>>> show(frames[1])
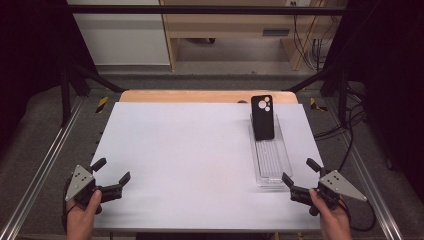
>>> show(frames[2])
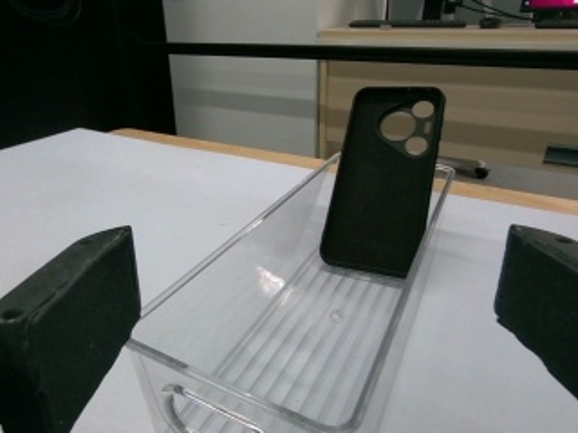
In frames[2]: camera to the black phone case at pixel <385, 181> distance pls approximately 12.7 in
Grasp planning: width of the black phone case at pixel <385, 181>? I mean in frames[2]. approximately 3.1 in
